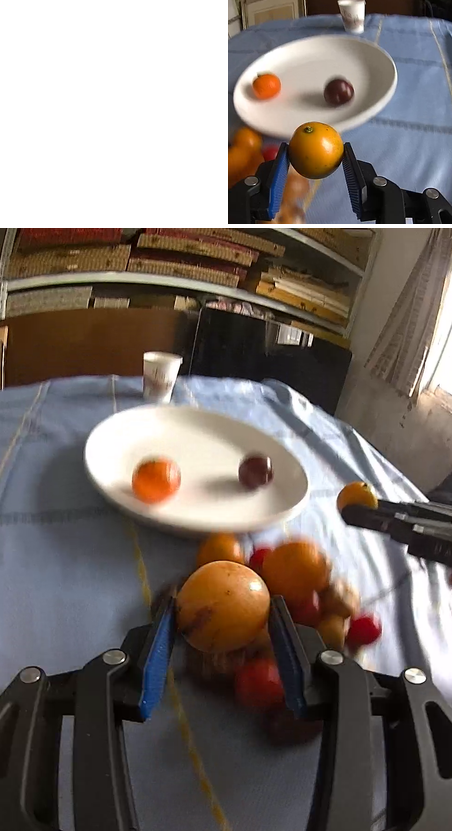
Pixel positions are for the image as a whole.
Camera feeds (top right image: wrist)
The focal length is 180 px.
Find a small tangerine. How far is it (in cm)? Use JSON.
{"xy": [266, 86], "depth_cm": 26.2}
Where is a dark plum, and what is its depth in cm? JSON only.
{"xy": [339, 92], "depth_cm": 22.2}
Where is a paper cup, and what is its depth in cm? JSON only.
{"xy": [353, 16], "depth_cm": 42.1}
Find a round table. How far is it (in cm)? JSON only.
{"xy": [446, 90], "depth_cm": 23.7}
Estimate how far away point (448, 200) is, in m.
0.124
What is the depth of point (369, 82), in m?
0.273
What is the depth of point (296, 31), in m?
0.539
